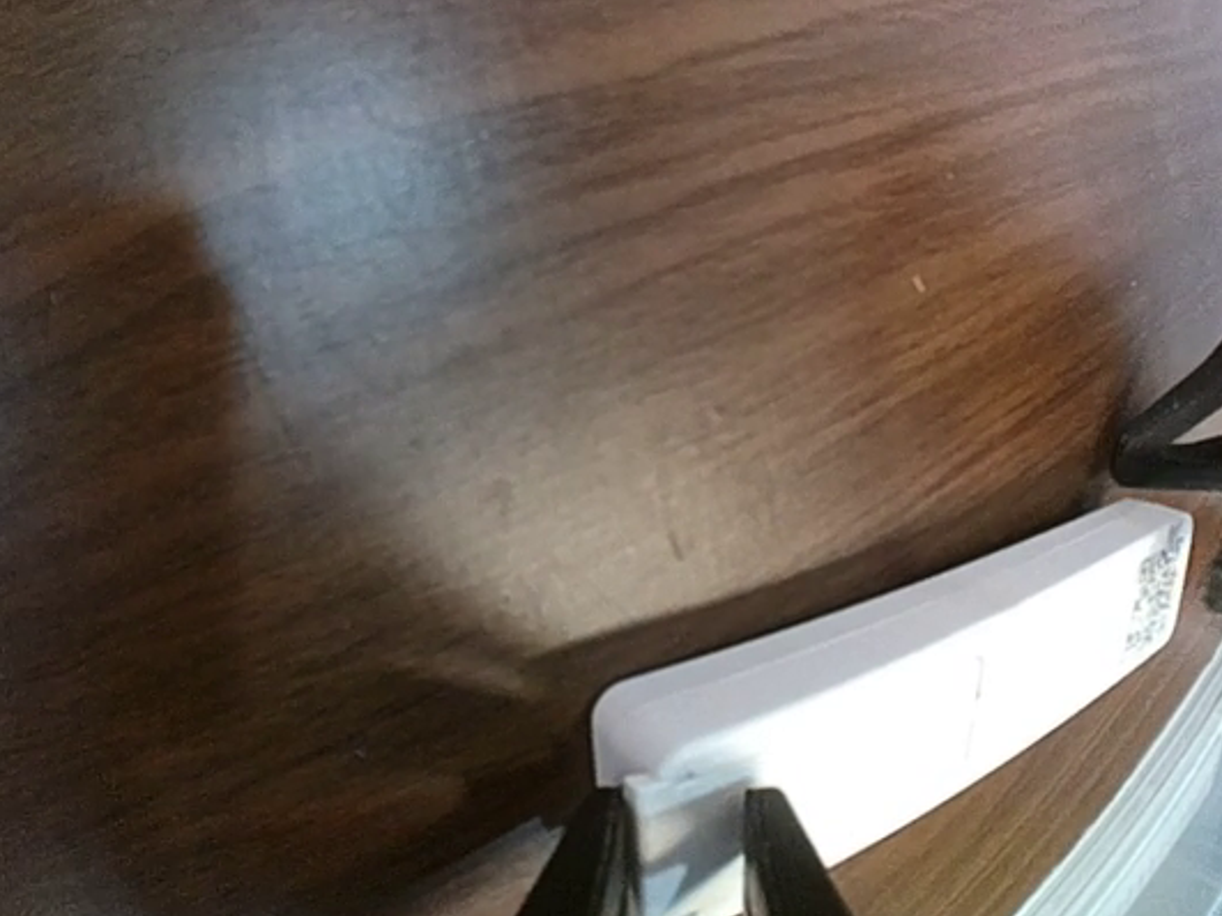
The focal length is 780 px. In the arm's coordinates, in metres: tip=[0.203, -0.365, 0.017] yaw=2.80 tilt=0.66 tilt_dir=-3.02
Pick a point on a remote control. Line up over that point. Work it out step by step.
Remote control: pixel (889, 710)
Spot straight below the gripper: (686, 821)
Gap right in the picture ≈ 0.030 m
Gap up in the picture ≈ 0.010 m
Picture right, in the arm's axes = (cos(yaw), sin(yaw)) = (cos(2.80), sin(2.80)) = (-0.942, 0.335)
Picture up, in the arm's axes = (-sin(yaw), cos(yaw)) = (-0.335, -0.942)
Move = gap right * picture right + gap up * picture up = 0.030 * (-0.942, 0.335) + 0.010 * (-0.335, -0.942) = (-0.032, 0.001) m
Goal = tip + move = (0.203, -0.365) + (-0.032, 0.001) = (0.171, -0.364) m
Distance to move = sqrt((-0.032)^2 + 0.001^2) = 0.032 m
Already lined up (within 0.02 m)? 0.032 >= 0.02, so no
